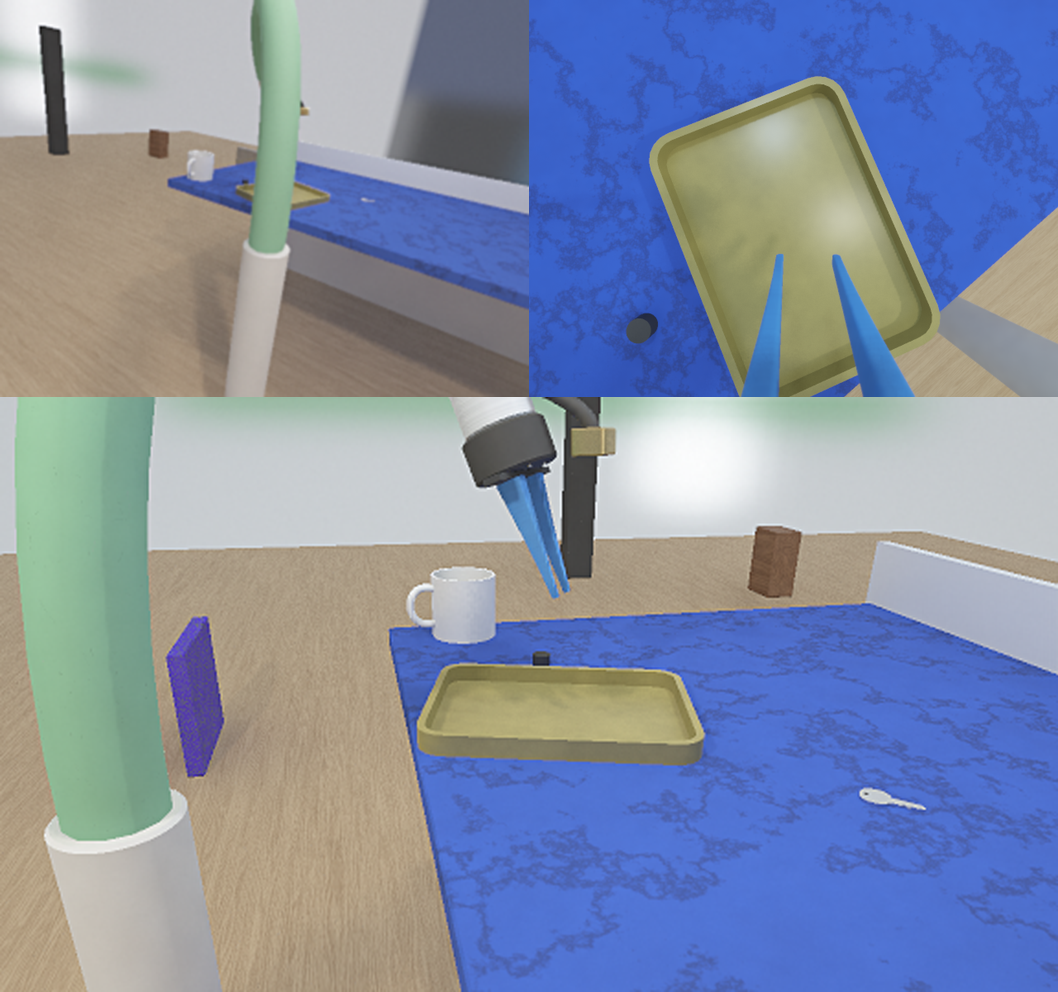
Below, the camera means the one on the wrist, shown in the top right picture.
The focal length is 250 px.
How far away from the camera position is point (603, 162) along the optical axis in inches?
9.84

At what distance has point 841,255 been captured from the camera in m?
0.247

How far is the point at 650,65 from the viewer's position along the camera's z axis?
257 millimetres

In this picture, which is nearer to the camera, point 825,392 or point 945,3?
point 825,392

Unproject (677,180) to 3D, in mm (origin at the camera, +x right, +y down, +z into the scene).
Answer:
(-114, -17, 248)

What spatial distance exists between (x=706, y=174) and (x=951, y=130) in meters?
0.253

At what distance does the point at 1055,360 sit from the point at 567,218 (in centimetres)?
57.4

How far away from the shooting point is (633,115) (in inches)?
9.99

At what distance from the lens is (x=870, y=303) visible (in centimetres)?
24.5

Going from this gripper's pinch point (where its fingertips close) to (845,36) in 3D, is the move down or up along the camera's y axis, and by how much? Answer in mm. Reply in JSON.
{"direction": "up", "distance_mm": 198}

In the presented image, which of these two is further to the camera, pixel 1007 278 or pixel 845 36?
pixel 1007 278

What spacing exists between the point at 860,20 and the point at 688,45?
0.182 metres

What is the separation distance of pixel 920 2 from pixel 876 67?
88 mm

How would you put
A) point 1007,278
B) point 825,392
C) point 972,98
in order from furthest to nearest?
point 1007,278 → point 972,98 → point 825,392

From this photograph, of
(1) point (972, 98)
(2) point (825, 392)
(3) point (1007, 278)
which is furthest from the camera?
(3) point (1007, 278)

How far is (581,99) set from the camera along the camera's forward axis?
0.253 metres

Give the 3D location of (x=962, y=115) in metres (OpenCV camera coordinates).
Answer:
(0.175, -0.086, 0.263)

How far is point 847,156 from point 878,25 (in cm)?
14.5

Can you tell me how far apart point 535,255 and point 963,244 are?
1.373 ft

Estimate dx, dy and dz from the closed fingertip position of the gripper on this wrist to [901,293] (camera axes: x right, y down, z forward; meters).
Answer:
(0.099, 0.063, 0.124)

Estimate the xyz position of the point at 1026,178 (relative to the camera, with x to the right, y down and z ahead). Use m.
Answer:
(0.239, -0.021, 0.260)

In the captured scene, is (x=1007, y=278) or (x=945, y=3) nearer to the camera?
(x=945, y=3)

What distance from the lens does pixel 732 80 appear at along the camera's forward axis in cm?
25.9

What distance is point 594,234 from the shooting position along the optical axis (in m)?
0.245

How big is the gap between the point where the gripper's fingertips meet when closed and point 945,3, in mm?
320

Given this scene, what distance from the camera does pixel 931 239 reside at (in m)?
0.253
